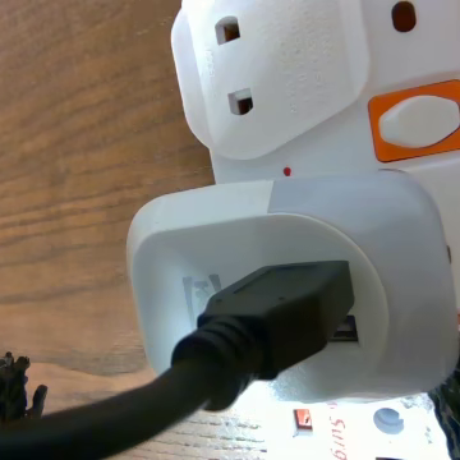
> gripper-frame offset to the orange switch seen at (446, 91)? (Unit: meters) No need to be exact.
0.05 to the right, 0.06 up, 0.02 forward
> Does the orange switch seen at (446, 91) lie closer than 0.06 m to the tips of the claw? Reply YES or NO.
NO
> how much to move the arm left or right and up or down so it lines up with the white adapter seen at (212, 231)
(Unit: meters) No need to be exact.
0.00 to the right, 0.04 up
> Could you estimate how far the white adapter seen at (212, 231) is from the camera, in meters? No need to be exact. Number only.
0.08
